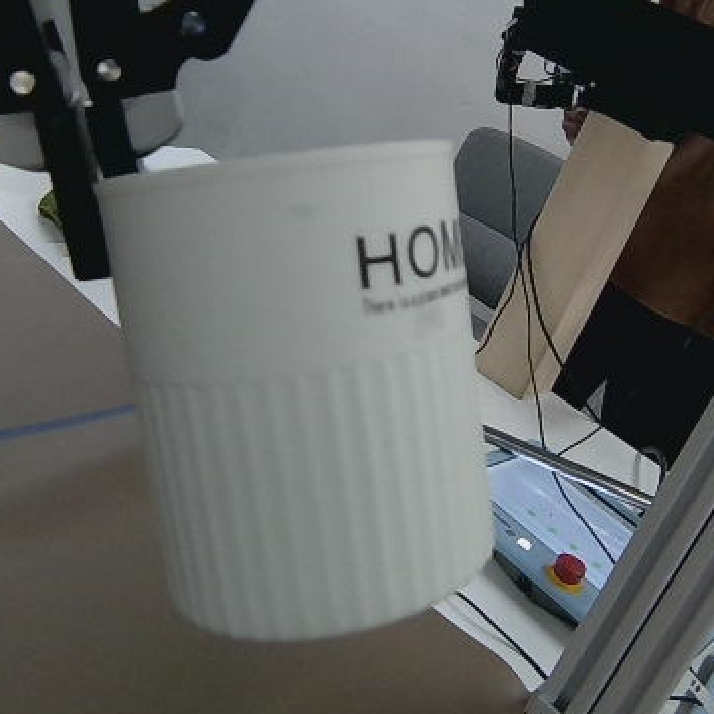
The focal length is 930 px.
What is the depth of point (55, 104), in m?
0.204
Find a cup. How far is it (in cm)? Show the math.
Location: (292, 294)
Opposite edges: (273, 156), (336, 634)
Span in the image = √((336 − 273)² + (634 − 156)²) = 482 px
Real span ≈ 10.1 cm
Distance from the camera = focal length × real span ÷ span in the image = 930 × 10.1 ÷ 482 = 19.5 cm
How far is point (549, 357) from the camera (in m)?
1.277
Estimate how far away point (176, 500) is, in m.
0.208
